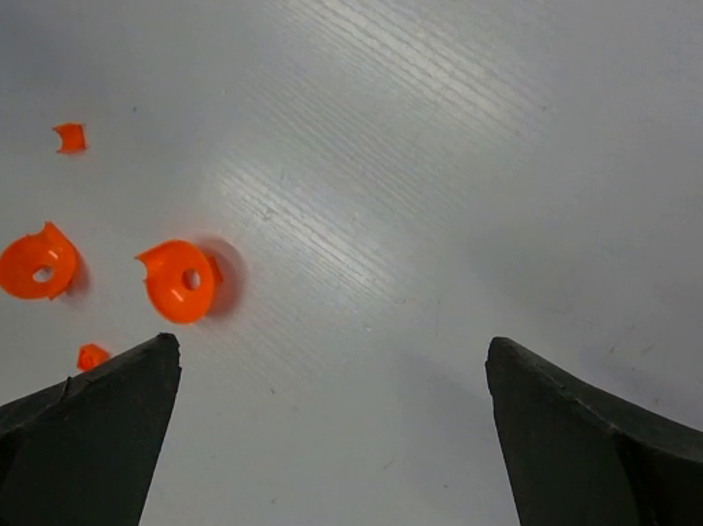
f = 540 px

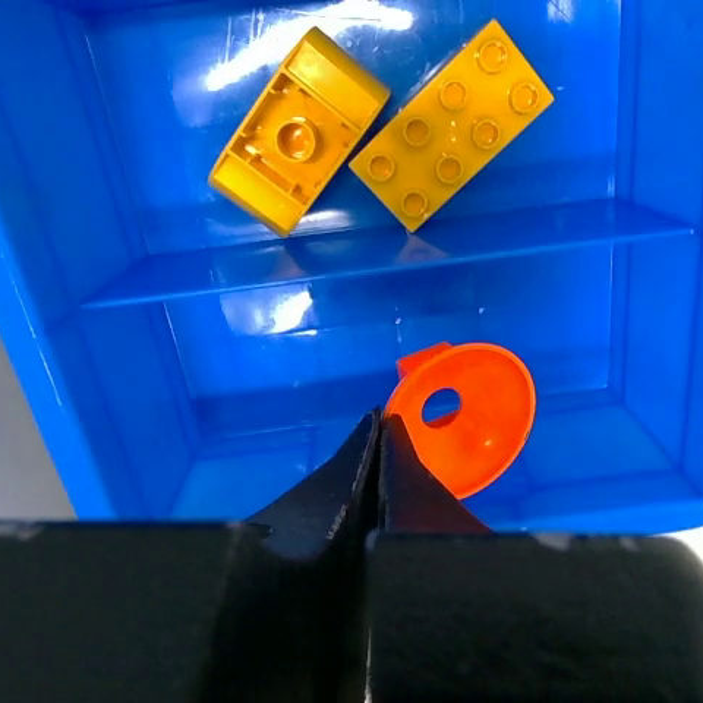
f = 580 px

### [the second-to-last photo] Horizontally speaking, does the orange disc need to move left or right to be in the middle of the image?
right

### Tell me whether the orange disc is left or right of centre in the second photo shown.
right

